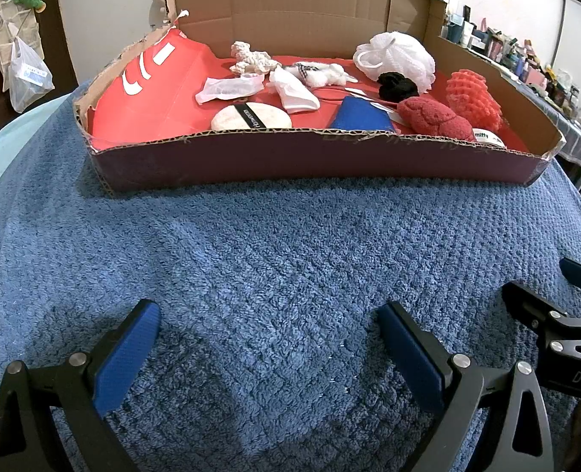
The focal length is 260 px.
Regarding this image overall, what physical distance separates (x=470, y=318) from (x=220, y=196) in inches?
5.72

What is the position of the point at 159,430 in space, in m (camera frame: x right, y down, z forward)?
(-0.045, 0.072, 0.068)

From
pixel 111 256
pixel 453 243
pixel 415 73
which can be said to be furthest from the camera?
pixel 415 73

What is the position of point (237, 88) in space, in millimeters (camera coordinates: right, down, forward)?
(-41, -121, 190)

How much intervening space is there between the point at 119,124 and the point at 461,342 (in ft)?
0.709

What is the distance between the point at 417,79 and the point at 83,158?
1.072 ft

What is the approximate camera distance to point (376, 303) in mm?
108

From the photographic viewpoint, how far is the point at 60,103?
0.831ft

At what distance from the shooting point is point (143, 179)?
0.403 feet

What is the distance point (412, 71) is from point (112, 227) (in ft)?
0.987

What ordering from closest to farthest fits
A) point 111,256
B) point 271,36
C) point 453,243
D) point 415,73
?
point 111,256 → point 453,243 → point 415,73 → point 271,36

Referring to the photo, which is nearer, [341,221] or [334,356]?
[334,356]

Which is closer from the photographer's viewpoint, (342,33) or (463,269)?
(463,269)

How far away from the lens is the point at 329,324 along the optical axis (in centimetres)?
10.1

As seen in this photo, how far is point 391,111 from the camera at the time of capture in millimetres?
209

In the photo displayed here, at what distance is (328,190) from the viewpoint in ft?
0.470

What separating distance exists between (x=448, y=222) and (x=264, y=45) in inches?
11.96

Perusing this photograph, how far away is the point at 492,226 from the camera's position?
14.1 centimetres

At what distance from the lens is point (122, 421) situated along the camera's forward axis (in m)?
0.066

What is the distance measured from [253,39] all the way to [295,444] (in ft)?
1.257

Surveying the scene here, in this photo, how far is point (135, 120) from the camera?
0.442 feet

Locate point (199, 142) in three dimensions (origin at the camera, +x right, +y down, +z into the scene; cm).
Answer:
(-4.0, -4.1, 10.6)
